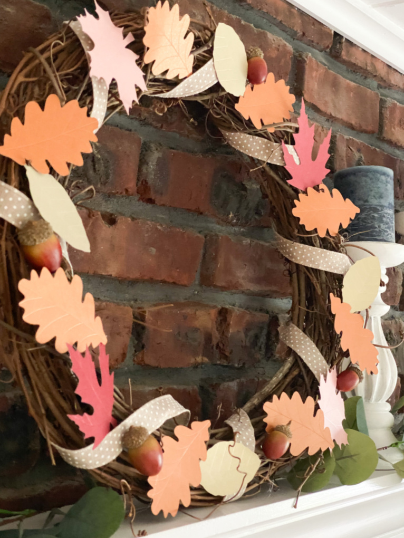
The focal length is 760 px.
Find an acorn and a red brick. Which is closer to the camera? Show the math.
Acorn: pixel (40, 245), depth ~ 67.5 cm
Red brick: pixel (138, 250), depth ~ 89.9 cm
Compare the depths: 67.5 < 89.9
Closer: acorn
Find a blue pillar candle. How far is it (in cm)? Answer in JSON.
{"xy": [369, 202], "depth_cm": 101.7}
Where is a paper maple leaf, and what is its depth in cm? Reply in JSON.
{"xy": [93, 394], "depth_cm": 69.8}
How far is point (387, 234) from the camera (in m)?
1.03
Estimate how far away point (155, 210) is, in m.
0.93
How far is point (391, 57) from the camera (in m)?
1.22
